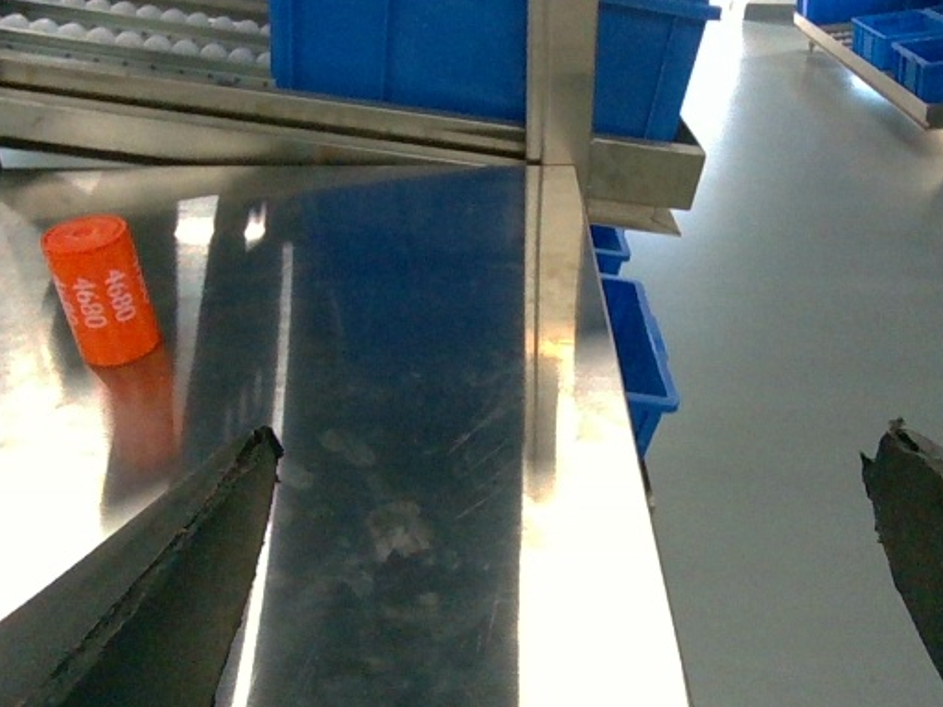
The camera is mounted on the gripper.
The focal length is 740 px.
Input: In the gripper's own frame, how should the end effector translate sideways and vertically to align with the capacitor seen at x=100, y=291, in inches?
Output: left 9.8 in, down 5.9 in
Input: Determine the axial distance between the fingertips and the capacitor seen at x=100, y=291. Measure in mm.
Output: about 294 mm
